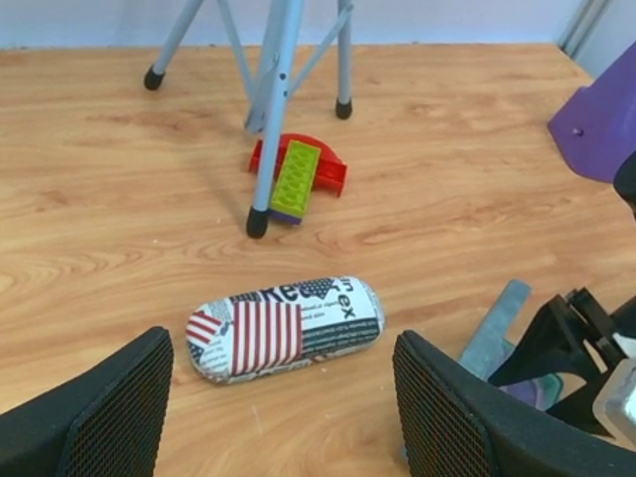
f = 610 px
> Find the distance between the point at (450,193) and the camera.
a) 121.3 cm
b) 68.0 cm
b) 68.0 cm
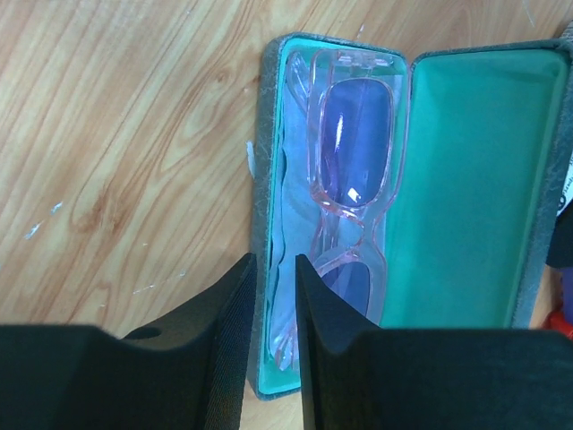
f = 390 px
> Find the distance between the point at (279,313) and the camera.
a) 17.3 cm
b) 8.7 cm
a) 17.3 cm
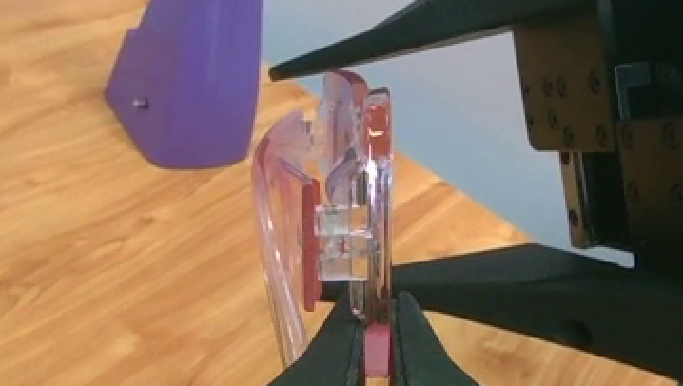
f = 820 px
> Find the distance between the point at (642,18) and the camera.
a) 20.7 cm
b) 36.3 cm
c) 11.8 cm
a) 20.7 cm
